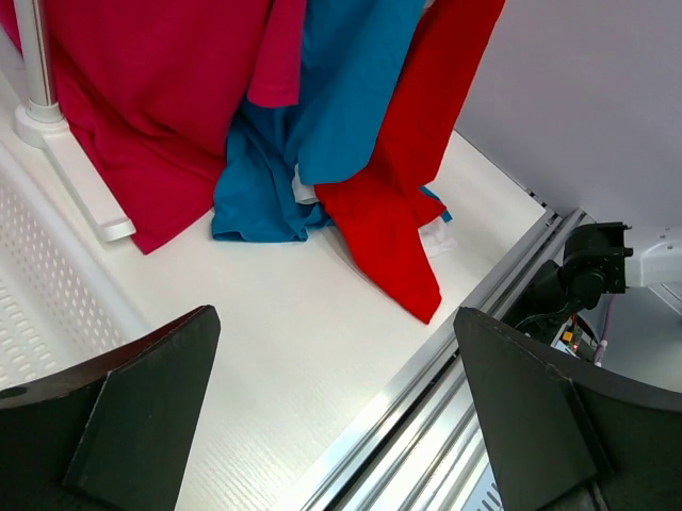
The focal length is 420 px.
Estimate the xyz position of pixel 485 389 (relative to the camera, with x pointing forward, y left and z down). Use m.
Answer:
(0.119, -0.041, 0.037)

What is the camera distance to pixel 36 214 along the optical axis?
1.037ft

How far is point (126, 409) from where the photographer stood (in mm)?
85

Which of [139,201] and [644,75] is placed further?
[644,75]

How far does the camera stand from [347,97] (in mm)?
417

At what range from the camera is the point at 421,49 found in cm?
41.4

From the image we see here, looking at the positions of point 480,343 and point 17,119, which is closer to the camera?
point 480,343

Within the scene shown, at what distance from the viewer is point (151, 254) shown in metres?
0.439

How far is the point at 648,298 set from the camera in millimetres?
723

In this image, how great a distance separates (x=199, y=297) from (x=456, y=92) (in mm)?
350

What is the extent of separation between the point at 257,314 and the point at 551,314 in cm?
39.7

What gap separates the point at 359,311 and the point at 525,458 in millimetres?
402

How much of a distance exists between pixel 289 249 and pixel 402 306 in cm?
15.7

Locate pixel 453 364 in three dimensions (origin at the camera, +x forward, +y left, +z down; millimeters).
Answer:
(503, -134, 128)

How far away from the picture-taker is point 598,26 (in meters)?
0.665

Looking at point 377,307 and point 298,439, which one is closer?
point 298,439

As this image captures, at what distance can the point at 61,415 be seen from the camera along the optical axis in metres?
0.065
